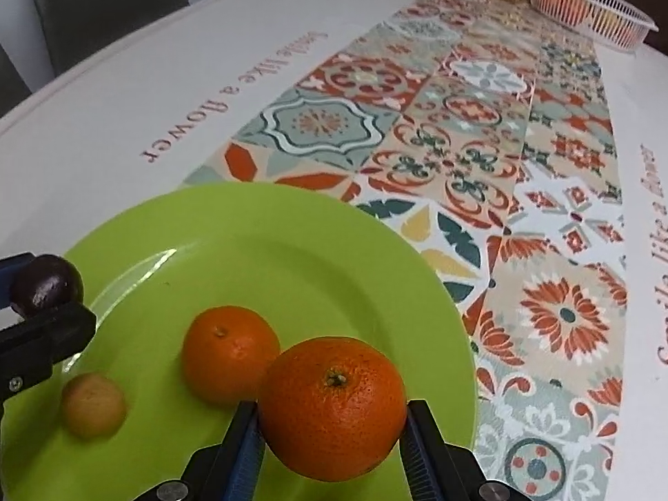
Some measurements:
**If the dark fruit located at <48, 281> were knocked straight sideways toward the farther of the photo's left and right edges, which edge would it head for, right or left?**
right

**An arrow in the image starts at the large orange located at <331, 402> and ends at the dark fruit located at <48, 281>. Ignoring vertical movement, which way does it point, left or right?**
left

